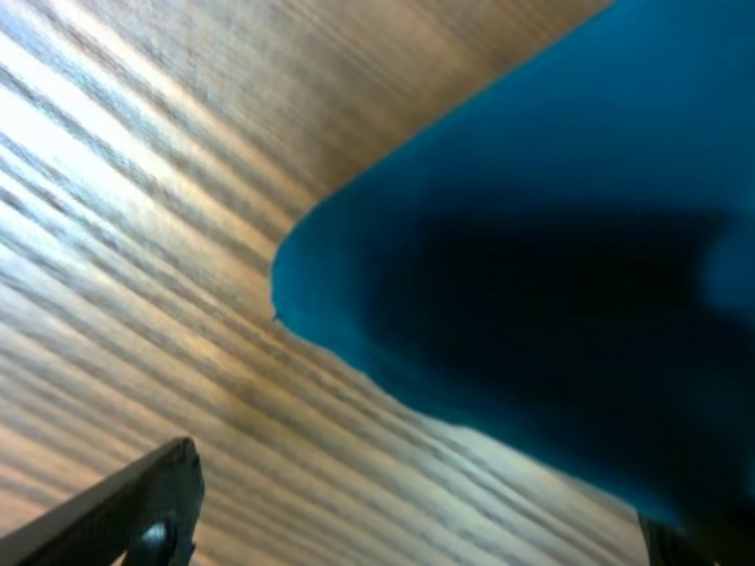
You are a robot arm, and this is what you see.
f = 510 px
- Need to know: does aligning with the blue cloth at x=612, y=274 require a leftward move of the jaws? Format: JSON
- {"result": false}
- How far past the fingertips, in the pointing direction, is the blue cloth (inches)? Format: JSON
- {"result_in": 0.6}
